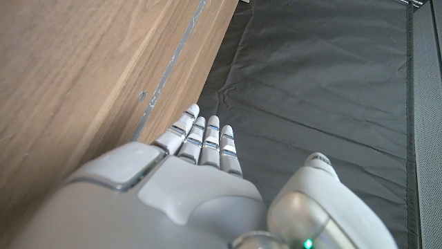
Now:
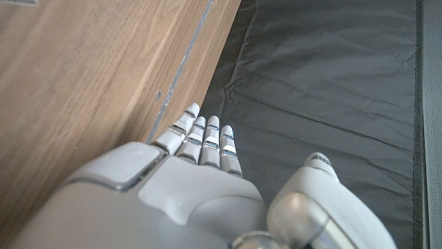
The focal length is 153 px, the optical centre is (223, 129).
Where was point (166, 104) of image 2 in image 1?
[151, 105]
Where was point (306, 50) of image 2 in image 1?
[301, 57]
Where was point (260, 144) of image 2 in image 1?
[254, 150]
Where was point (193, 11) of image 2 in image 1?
[183, 9]
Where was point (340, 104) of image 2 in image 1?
[334, 110]
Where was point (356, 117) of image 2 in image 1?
[350, 125]
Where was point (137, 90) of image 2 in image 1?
[115, 89]
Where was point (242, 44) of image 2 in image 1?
[237, 48]
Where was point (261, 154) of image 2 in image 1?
[255, 160]
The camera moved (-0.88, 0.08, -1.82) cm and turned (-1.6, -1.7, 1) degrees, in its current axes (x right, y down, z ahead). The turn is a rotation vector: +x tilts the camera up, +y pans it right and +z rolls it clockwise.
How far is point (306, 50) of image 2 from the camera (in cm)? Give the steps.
Same point in image 1: (301, 57)
Lens distortion: small, but non-square pixels can throw off triangulation
Depth by eye: about 65.5 cm
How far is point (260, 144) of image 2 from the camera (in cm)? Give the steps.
Same point in image 1: (254, 150)
Lens distortion: small
Without the rotation = (254, 150) rotated by (1.6, 1.7, -1) degrees = (259, 145)
Parallax in x = 259 - 260 = -1 px, too small to triangulate
Depth by eye: about 54.4 cm
